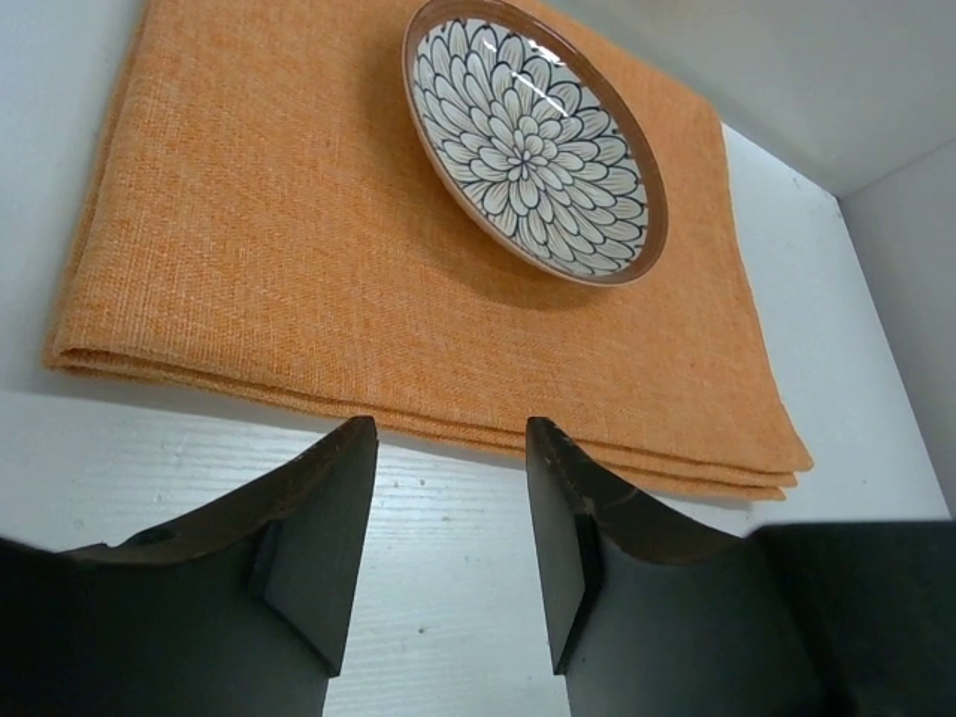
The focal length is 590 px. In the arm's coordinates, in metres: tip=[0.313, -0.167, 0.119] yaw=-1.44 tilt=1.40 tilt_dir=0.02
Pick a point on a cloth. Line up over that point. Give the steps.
Cloth: at (277, 253)
Spot straight below the gripper: (312, 518)
Error right in the image ≈ -0.037 m
Error up in the image ≈ 0.104 m
Image right, in the arm's axes = (cos(yaw), sin(yaw)) = (cos(-1.44), sin(-1.44)) = (0.130, -0.991)
Image up, in the arm's axes = (-sin(yaw), cos(yaw)) = (0.991, 0.130)
Move = error right * image right + error up * image up = -0.037 * (0.130, -0.991) + 0.104 * (0.991, 0.130) = (0.098, 0.050) m
New position = tip + move = (0.313, -0.167) + (0.098, 0.050) = (0.411, -0.117) m
Distance to move = sqrt(0.098^2 + 0.050^2) = 0.110 m
Lined up before the move (within 0.02 m)? 0.110 >= 0.02, so no
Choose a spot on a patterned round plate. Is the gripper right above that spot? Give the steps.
Patterned round plate: at (535, 145)
Spot straight below the gripper: (312, 518)
Error right in the image ≈ 0.109 m
Error up in the image ≈ 0.255 m
Image right, in the arm's axes = (cos(yaw), sin(yaw)) = (cos(-1.44), sin(-1.44)) = (0.130, -0.991)
Image up, in the arm's axes = (-sin(yaw), cos(yaw)) = (0.991, 0.130)
Move = error right * image right + error up * image up = 0.109 * (0.130, -0.991) + 0.255 * (0.991, 0.130) = (0.267, -0.075) m
New position = tip + move = (0.313, -0.167) + (0.267, -0.075) = (0.580, -0.242) m
Distance to move = sqrt(0.267^2 + (-0.075)^2) = 0.277 m
Lined up (within 0.02 m)? 0.277 >= 0.02, so no
